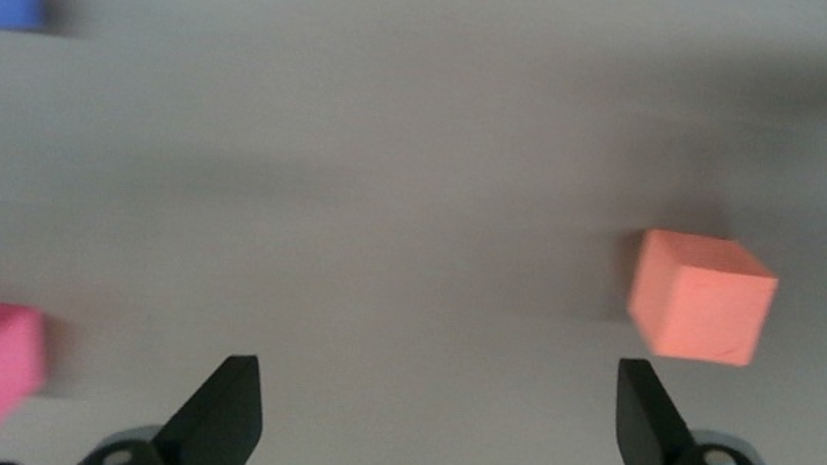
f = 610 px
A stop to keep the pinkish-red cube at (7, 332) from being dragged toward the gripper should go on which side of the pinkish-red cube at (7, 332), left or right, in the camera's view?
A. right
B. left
A
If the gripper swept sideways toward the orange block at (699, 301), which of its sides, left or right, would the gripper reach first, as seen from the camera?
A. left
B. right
A
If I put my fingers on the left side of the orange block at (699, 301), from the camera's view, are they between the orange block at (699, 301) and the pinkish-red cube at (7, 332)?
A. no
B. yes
B
